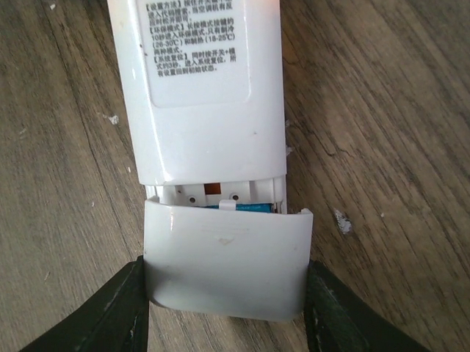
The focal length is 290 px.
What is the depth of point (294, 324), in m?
0.116
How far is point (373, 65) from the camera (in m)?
0.122
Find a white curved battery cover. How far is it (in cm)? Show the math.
Location: (225, 251)
Edge pixels: (137, 168), (284, 148)
Apparent size = sqrt((284 - 137)^2 + (168 - 148)^2) = 148 px
Real size ≈ 4.7 cm
Distance from the camera = focal length * real size / apparent size = 290 * 4.7 / 148 = 9.2 cm
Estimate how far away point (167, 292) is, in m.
0.090
